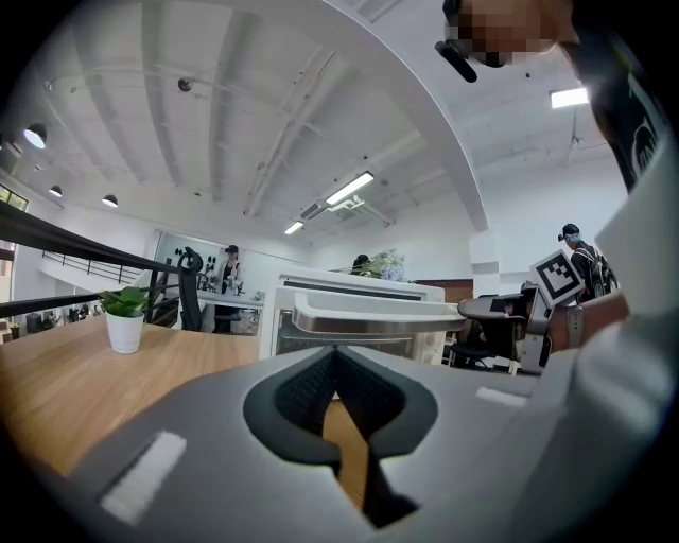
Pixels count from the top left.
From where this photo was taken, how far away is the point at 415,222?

3.30 m

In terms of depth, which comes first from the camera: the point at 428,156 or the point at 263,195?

The point at 428,156

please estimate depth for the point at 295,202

4.46 m

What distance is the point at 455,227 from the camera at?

2.59 m

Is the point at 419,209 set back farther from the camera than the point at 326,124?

Yes

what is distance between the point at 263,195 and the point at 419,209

4.24 m

